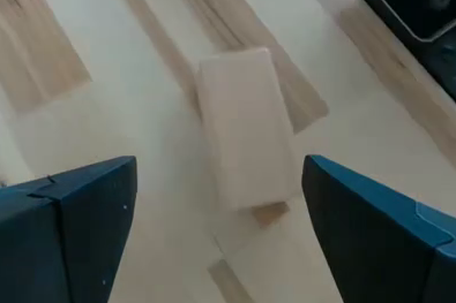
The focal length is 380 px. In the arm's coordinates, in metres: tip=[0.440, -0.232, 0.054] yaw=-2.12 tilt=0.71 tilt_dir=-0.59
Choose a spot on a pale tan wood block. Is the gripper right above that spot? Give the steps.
Pale tan wood block: at (246, 145)
Spot straight below the gripper: (206, 197)
Offset right in the image ~ 0.013 m
Offset up in the image ~ 0.016 m
Image right, in the arm's axes = (cos(yaw), sin(yaw)) = (cos(-2.12), sin(-2.12)) = (-0.522, -0.853)
Image up, in the arm's axes = (-sin(yaw), cos(yaw)) = (0.853, -0.522)
Move = offset right * image right + offset up * image up = 0.013 * (-0.522, -0.853) + 0.016 * (0.853, -0.522) = (0.007, -0.019) m
Goal = tip + move = (0.440, -0.232) + (0.007, -0.019) = (0.447, -0.251) m
Length of the move = sqrt(0.007**2 + (-0.019)**2) = 0.02025 m
Lined up (within 0.02 m)? 0.02025 >= 0.02, so no
